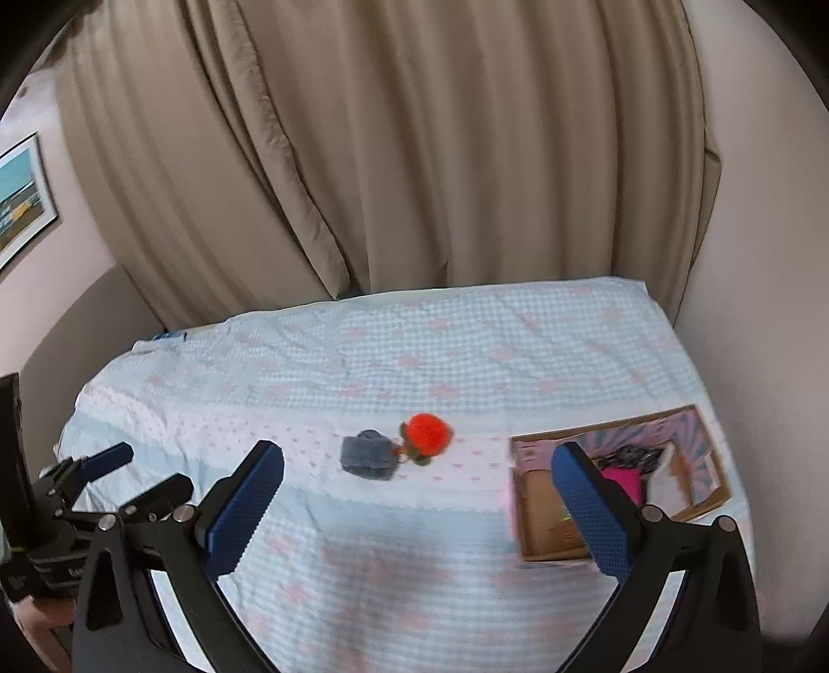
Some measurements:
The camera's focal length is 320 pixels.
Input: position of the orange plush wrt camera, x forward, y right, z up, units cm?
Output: [49.4, 1.9, -13.3]
